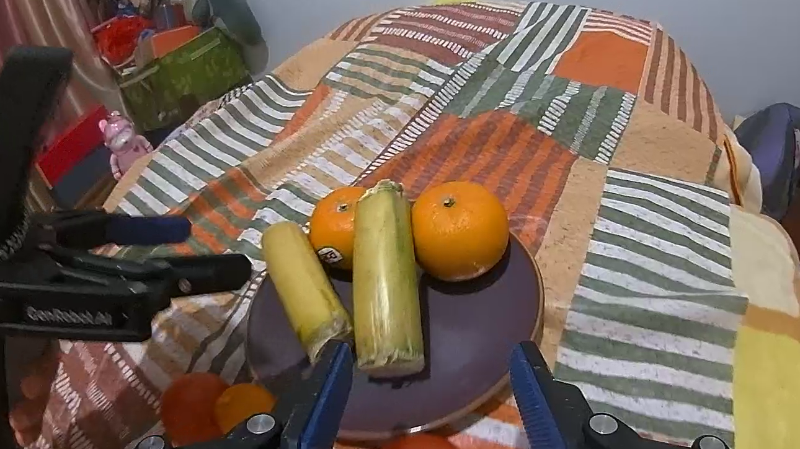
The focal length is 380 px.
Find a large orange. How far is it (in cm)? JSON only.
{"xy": [458, 220], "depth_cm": 22.7}
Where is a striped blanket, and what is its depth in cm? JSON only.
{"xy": [679, 321], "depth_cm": 20.6}
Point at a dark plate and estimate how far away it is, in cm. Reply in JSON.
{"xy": [472, 321], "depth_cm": 23.3}
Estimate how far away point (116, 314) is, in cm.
9.6
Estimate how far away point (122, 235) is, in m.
0.172
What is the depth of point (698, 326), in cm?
20.3
